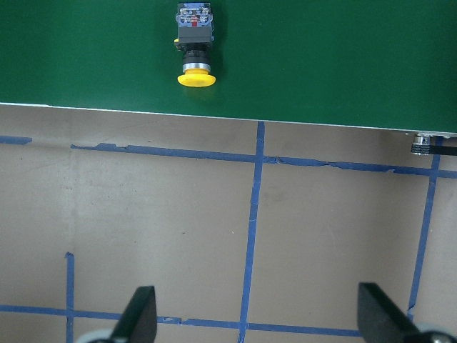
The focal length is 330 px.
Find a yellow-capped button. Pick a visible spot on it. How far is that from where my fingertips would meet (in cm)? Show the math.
Where the fingertips would meet: pixel (254, 291), depth ≈ 16.0 cm
Yellow-capped button: pixel (194, 78), depth ≈ 33.6 cm
Forward = object depth - fingertip depth = 33.6 - 16.0 = 17.6 cm
Right of the fingertips ≈ -4.8 cm
Down from the fingertips ≈ -15.2 cm
Distance = √(forward² + right² + down²) = √(17.6² + (-4.8)² + (-15.2)²) = 23.7 cm
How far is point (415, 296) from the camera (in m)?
0.470
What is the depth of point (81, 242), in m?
0.456
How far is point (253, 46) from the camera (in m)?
0.355
